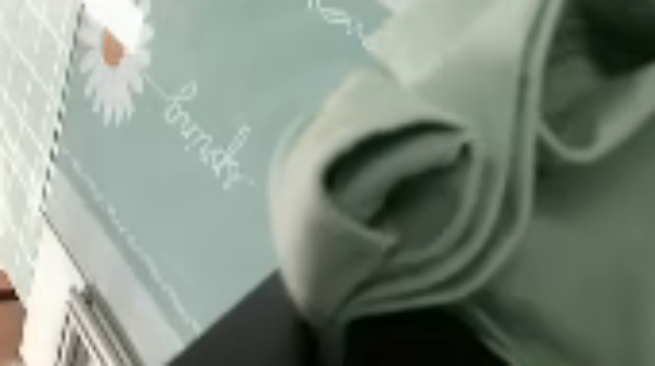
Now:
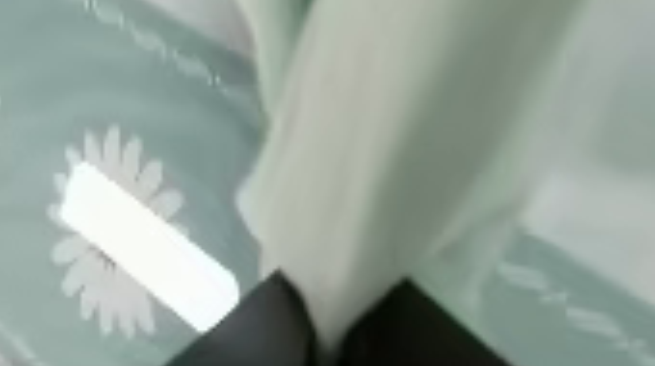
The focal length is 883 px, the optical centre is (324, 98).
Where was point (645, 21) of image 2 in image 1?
out of view
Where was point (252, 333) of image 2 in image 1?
on the gripper
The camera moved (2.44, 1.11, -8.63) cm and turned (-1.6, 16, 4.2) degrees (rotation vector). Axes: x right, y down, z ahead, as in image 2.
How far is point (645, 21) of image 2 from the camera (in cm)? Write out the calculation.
Match in image 1: out of view, so can't triangulate
Depth by eye ~ 33.3 cm
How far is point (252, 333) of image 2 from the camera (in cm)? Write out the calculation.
Match in image 1: it moves with the camera, so can't triangulate
Depth by eye ~ 14.4 cm
